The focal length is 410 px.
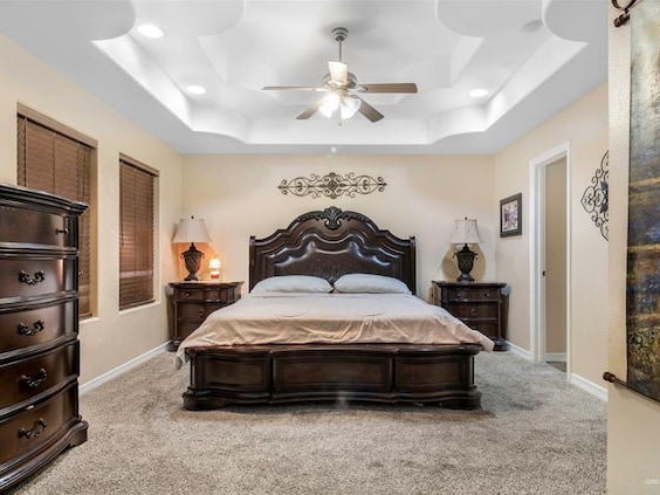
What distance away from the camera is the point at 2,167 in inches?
101

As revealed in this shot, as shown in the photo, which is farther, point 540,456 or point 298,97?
point 298,97

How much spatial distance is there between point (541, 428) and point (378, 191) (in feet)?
11.2

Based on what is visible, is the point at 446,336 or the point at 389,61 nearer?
the point at 446,336

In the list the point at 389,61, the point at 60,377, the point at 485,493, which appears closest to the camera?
the point at 485,493

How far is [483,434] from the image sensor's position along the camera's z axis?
247 cm

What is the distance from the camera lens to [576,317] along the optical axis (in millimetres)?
3475

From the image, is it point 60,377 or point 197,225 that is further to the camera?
point 197,225

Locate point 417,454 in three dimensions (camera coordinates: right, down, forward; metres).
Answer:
(0.47, 1.12, 2.24)

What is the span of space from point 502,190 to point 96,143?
172 inches

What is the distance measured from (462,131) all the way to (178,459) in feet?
13.1

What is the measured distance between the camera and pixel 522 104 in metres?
3.60

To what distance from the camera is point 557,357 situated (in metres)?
4.30

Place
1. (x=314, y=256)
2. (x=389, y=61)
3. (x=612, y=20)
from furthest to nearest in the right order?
(x=314, y=256)
(x=389, y=61)
(x=612, y=20)

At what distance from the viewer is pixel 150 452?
2.31 m

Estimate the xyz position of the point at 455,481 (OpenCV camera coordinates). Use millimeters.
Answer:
(604, 1121, 1972)

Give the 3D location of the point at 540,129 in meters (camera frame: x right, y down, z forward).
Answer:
(2.10, -1.18, 4.10)

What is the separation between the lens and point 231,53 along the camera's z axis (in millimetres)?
3412

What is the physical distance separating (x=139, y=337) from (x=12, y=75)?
2558mm

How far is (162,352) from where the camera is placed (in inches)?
184

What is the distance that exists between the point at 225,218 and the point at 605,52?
4.24 meters

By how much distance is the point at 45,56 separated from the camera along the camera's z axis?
111 inches

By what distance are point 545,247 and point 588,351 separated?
1.31 m
